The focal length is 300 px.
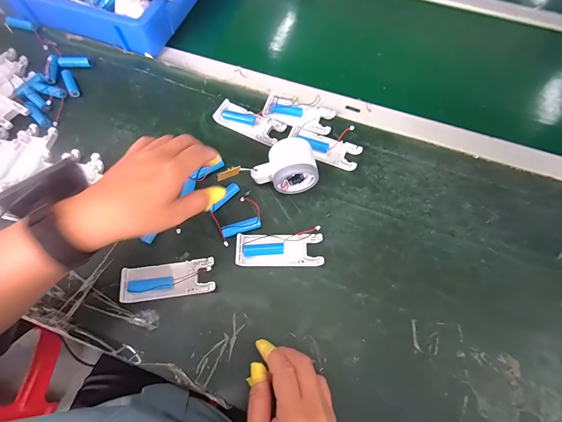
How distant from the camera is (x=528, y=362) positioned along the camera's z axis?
331 mm

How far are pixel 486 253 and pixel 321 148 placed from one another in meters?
0.25

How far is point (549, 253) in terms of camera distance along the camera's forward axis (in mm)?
383

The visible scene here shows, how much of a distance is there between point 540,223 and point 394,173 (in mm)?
199

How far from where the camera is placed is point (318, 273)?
368mm

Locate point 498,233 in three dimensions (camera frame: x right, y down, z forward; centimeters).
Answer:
(28.6, 2.9, 39.4)

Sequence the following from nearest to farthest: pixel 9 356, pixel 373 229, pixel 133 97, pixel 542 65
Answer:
pixel 373 229 → pixel 133 97 → pixel 542 65 → pixel 9 356

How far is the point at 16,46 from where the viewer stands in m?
0.50

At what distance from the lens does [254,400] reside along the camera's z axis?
10.92 inches

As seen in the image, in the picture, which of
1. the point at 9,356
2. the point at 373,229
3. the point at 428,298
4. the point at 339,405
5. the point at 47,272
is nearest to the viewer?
the point at 47,272

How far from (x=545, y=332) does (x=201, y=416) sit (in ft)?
1.41

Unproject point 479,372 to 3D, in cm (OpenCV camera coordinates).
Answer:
(21.5, 17.5, 32.5)

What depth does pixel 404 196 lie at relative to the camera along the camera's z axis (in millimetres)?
414

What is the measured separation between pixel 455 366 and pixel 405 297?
0.09 metres

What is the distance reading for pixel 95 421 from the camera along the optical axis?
0.26m

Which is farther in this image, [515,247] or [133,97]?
[133,97]

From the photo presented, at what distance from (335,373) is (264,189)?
238 millimetres

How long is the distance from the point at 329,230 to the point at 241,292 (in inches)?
5.39

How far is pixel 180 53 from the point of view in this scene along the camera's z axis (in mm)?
501

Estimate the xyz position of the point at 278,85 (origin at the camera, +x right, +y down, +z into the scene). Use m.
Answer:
(-0.005, -0.204, 0.486)

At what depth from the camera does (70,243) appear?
0.789ft

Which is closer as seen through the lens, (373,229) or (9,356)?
(373,229)
